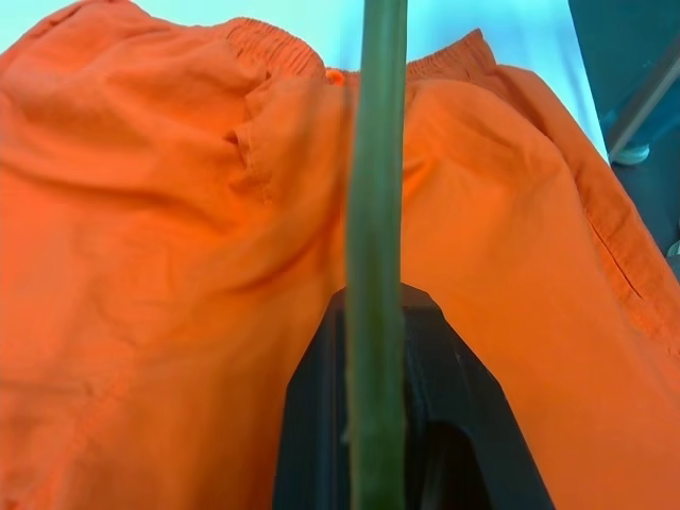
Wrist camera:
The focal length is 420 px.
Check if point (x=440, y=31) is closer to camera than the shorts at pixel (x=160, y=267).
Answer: no
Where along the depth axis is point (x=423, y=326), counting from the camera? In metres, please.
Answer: That's 0.074 m.
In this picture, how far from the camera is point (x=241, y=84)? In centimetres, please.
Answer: Maybe 21.2 cm.
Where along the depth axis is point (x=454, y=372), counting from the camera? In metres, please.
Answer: That's 0.066 m.
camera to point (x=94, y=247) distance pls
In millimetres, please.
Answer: Depth: 181 mm.
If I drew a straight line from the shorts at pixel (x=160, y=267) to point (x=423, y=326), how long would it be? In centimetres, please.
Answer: Around 13.3 cm.
